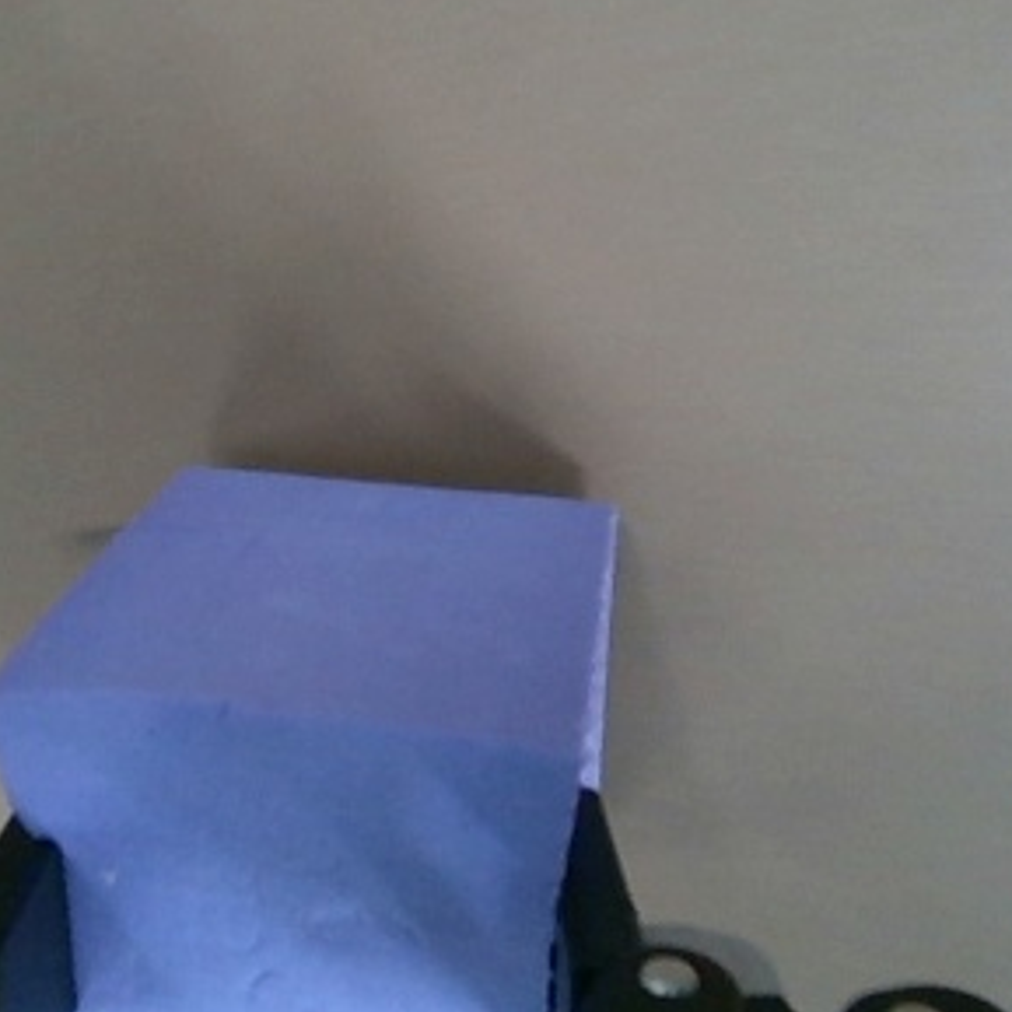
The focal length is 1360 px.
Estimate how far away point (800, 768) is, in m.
0.194
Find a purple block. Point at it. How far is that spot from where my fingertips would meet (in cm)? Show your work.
Where the fingertips would meet: at (311, 906), depth ≈ 16.4 cm
Purple block: at (302, 726), depth ≈ 12.6 cm
Ahead = object depth - fingertip depth = 12.6 - 16.4 = -3.8 cm
Right of the fingertips ≈ 0.2 cm
Down from the fingertips ≈ -3.1 cm
Total distance = sqrt(ahead^2 + right^2 + down^2) = sqrt((-3.8)^2 + 0.2^2 + (-3.1)^2) = 4.9 cm
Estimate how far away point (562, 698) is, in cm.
13.1
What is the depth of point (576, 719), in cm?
12.7
